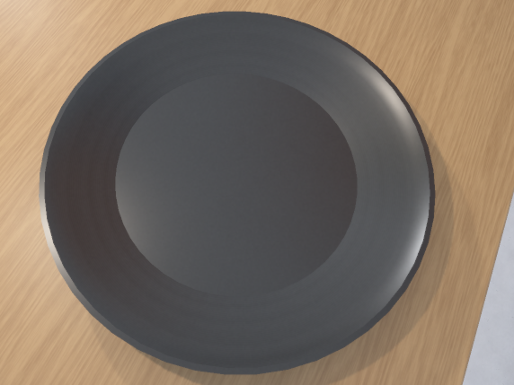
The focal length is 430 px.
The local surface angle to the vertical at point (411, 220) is 59 deg.
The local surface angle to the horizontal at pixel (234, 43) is 26 deg.
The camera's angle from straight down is 21 deg.
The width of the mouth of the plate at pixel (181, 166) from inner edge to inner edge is 0.27 m.
